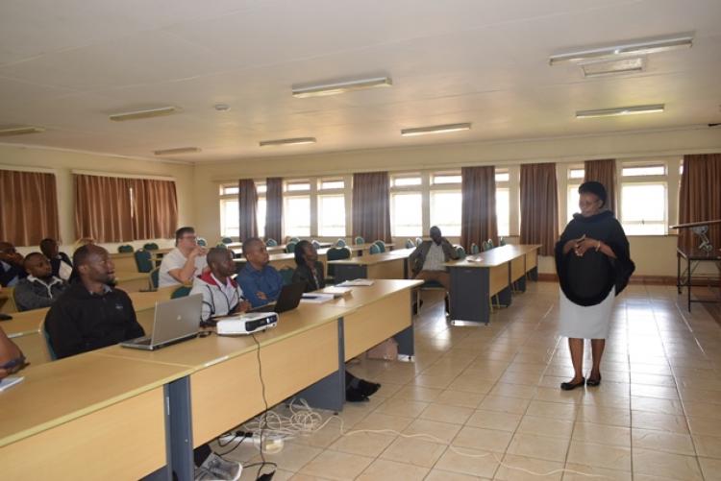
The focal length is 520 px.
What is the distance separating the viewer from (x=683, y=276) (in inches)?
363

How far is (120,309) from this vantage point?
9.36 ft

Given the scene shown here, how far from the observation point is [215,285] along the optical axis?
3.47 meters

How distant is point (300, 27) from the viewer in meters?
3.93

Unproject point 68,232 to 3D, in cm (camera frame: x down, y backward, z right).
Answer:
(-16, -1041, -589)

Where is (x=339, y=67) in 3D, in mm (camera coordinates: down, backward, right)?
(-1676, -5000, -200)

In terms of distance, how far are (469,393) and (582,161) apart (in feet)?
24.2

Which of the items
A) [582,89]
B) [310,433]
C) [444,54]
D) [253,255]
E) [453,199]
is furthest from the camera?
[453,199]

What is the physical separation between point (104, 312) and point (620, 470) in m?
2.84

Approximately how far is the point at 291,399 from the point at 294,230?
9298 mm

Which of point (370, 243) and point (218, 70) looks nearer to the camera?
point (218, 70)

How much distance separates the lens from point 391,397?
382cm

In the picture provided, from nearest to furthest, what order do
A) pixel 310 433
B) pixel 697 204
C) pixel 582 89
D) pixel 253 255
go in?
pixel 310 433 < pixel 253 255 < pixel 582 89 < pixel 697 204

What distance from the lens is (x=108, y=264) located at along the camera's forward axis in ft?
9.02

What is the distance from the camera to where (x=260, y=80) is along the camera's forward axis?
17.6 ft

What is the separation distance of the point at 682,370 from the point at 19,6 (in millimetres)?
5678

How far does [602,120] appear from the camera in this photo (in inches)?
325

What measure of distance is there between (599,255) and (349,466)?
225 cm

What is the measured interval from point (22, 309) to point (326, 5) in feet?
10.8

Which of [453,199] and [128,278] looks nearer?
[128,278]

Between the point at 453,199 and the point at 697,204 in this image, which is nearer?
the point at 697,204

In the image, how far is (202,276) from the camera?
345 cm

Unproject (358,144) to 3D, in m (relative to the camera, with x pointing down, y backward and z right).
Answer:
(-1.96, -10.52, -0.05)
